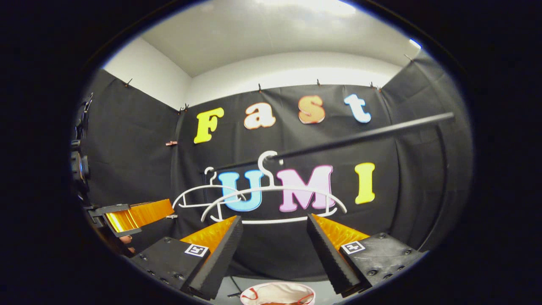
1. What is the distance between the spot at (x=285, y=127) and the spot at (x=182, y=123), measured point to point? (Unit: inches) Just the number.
36.1
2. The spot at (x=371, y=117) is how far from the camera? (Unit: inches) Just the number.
30.1
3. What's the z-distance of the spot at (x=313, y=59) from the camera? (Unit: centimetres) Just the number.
135.0
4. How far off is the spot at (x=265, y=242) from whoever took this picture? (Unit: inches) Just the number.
27.0
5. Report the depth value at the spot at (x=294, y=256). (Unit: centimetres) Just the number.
61.8
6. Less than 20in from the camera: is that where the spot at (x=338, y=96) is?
No.
